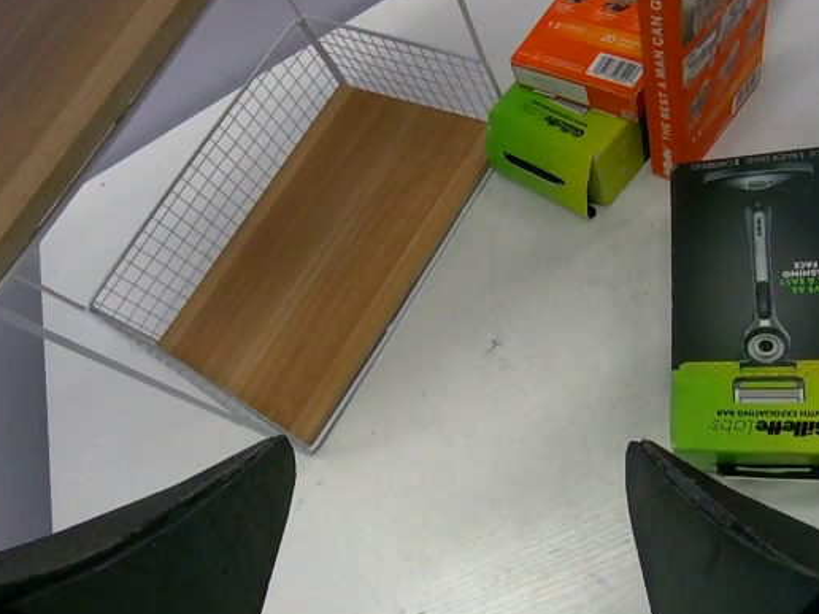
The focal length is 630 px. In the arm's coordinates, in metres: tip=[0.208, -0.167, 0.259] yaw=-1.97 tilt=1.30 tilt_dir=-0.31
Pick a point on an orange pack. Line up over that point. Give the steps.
Orange pack: at (578, 57)
Spot straight below the gripper: (603, 566)
Gap right in the picture ≈ 0.015 m (measured in the arm's xy plane; from this camera angle, the point appears left of the landing spot)
Gap up in the picture ≈ 0.308 m
Picture right, in the arm's axes = (cos(yaw), sin(yaw)) = (cos(-1.97), sin(-1.97)) = (-0.389, -0.921)
Picture up, in the arm's axes = (-sin(yaw), cos(yaw)) = (0.921, -0.389)
Move = gap right × picture right + gap up × picture up = 0.015 × (-0.389, -0.921) + 0.308 × (0.921, -0.389) = (0.278, -0.134) m
Target = tip + move = (0.208, -0.167) + (0.278, -0.134) = (0.486, -0.301) m
Distance to move = √(0.278² + (-0.134)²) = 0.309 m
Lined up before moving (within 0.02 m)? 0.309 ≥ 0.02, so no
